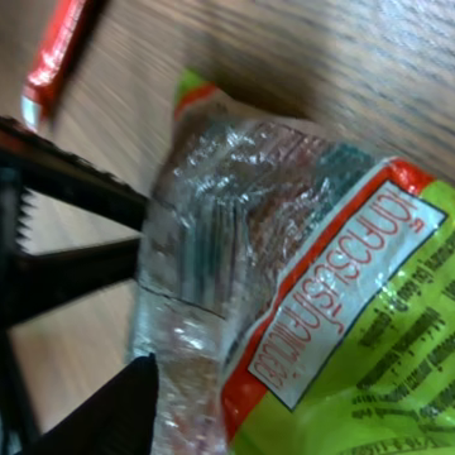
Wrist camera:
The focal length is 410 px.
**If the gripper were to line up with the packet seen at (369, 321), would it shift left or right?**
Right

